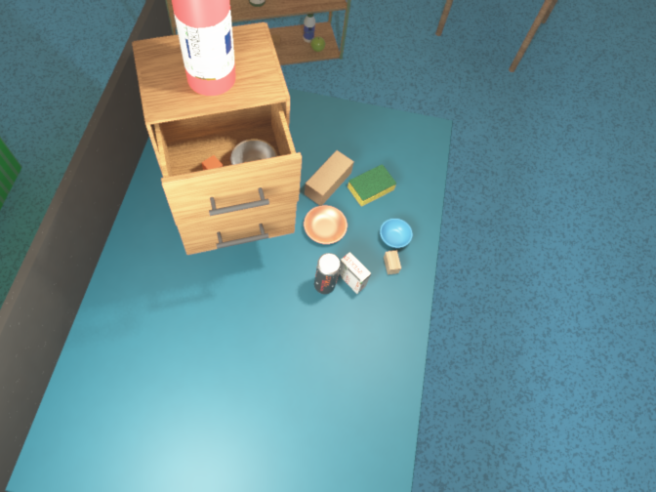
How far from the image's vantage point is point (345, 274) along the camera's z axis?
1.36 meters

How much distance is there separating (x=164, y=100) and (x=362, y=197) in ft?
2.04

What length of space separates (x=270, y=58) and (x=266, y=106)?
4.11 inches

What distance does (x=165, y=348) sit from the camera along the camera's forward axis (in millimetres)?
1273

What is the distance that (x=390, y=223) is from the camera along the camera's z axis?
1.45 metres

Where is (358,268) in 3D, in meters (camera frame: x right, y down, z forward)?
(0.072, 0.054, 1.310)

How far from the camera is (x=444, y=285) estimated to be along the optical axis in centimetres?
208.9

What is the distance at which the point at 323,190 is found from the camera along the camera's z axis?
1.43 metres

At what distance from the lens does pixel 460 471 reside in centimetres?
181.1

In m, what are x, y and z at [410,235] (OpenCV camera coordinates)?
(0.210, -0.026, 1.428)

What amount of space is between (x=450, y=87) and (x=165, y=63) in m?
1.76

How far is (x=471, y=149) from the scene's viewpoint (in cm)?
237.1

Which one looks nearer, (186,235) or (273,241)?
(186,235)

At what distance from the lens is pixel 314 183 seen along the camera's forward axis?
143.4 centimetres

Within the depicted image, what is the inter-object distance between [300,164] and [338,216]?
0.48 metres

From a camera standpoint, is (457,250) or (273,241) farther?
(457,250)

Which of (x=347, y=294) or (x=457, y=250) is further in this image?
(x=457, y=250)
